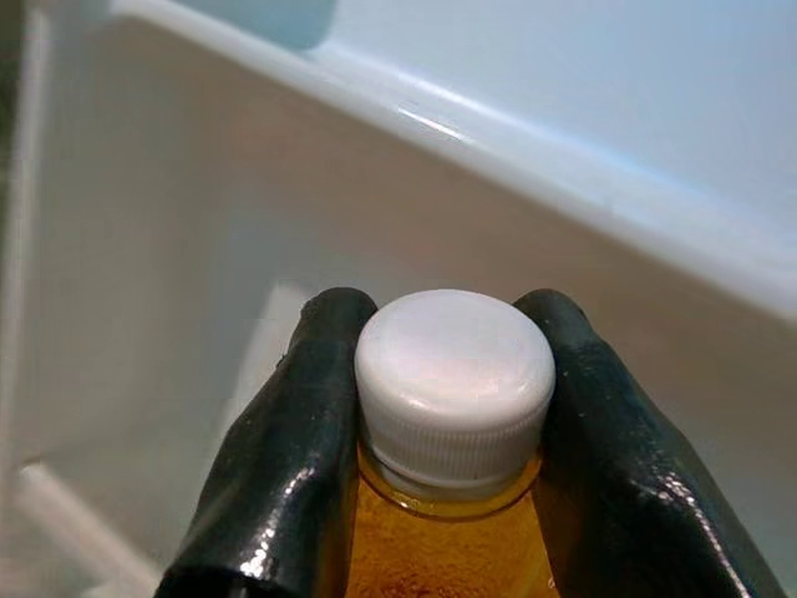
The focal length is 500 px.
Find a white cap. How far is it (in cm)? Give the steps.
Location: (455, 368)
Edge pixels: (455, 290), (455, 498)
Span in pixels = 498 - 290 = 208 px
Physical span ≈ 3.0 cm
Depth = focal length · physical span / span in pixels = 500 · 3.0 / 208 = 7.2 cm
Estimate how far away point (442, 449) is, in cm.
6.2
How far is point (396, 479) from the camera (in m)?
0.07
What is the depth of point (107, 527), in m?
0.24
